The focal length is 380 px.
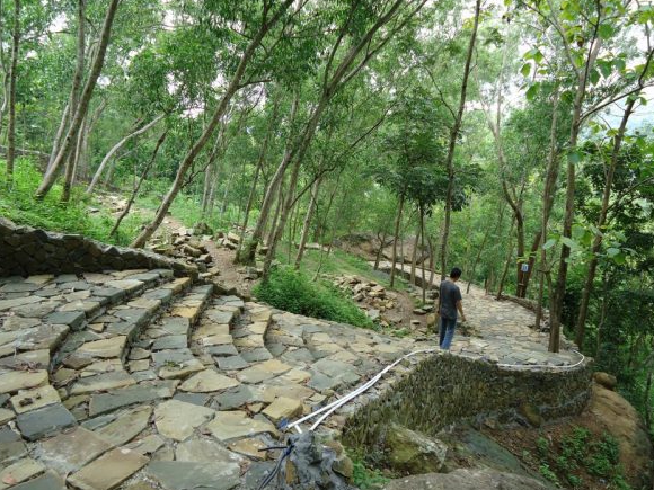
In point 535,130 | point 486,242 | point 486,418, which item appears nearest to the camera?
point 486,418

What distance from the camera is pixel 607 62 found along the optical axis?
273cm

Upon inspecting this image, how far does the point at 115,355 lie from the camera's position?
3373 millimetres

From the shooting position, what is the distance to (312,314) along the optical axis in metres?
8.30

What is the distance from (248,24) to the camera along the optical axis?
6810mm

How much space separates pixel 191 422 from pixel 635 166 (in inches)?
187

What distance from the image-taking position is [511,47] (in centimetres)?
1358

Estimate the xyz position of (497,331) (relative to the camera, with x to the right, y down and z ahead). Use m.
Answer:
(4.81, 2.44, 10.51)

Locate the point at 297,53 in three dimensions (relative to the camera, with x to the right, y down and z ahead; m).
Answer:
(-0.56, -3.63, 7.15)

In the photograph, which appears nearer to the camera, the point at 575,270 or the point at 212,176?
the point at 575,270

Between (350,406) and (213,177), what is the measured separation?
764 inches

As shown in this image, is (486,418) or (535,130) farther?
(535,130)

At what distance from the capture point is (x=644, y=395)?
11.4m

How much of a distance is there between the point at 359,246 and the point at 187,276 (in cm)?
1869

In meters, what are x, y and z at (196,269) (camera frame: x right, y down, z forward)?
(-2.15, 0.41, 6.24)

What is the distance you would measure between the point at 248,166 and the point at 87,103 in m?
16.0

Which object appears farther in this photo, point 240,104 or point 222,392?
point 240,104

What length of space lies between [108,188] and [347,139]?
64.7ft

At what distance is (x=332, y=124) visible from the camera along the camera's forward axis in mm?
9207

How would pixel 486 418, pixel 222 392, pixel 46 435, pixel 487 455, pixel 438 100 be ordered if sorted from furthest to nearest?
pixel 438 100
pixel 486 418
pixel 487 455
pixel 222 392
pixel 46 435

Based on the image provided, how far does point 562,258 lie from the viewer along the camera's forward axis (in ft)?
17.1

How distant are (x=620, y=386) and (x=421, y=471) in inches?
450

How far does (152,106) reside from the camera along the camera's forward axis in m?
7.71
